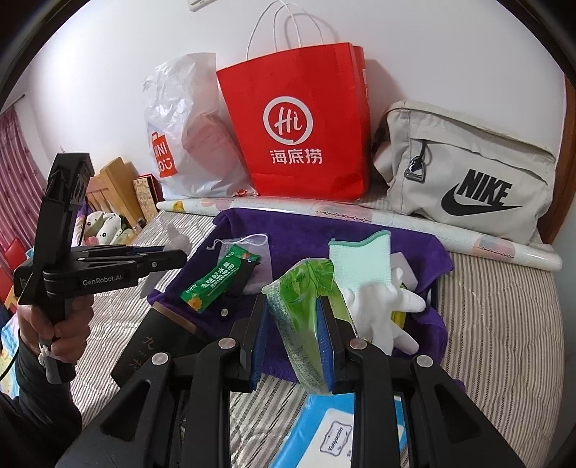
Q1. Check if the green tissue pack at (303, 316) is closer to camera than the paper roll at (396, 219). True or false?
A1. True.

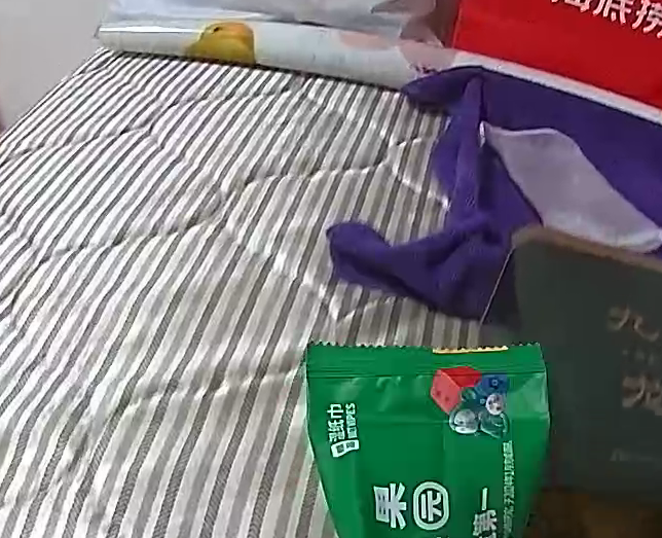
Q2. Check if the dark green book at (622, 384) is closer to camera than the striped bedspread at (29, 404). True or false?
A2. True.

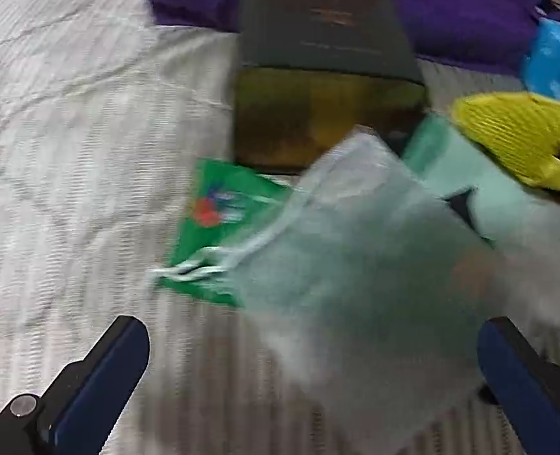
Q3. Check if the point at (455, 216) is closer to camera than the point at (127, 223). True or false?
A3. True.

